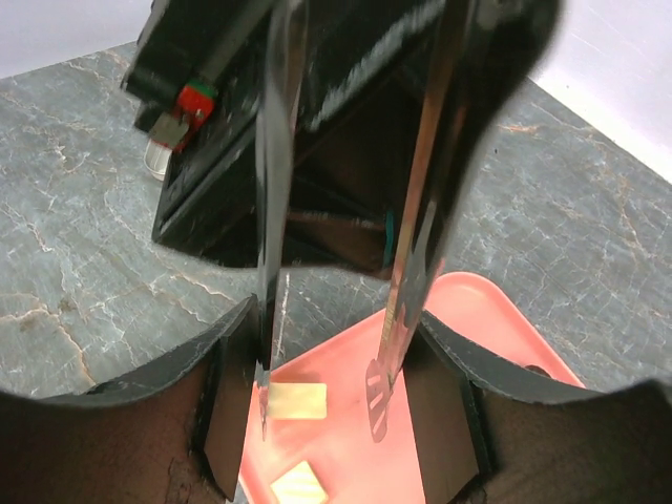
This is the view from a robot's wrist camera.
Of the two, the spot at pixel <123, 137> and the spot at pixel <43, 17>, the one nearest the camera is the spot at pixel <123, 137>.
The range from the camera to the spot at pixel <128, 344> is 11.1 inches.
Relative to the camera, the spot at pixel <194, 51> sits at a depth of 3.6 inches.
